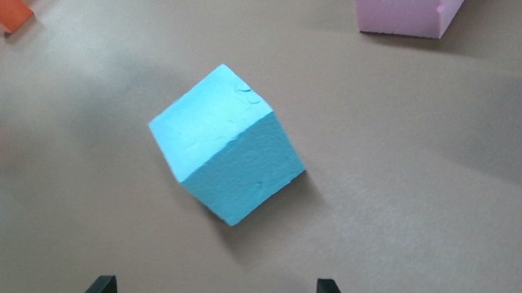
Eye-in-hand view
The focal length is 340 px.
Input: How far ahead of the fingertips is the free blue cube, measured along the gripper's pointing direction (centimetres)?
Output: About 1.7 cm
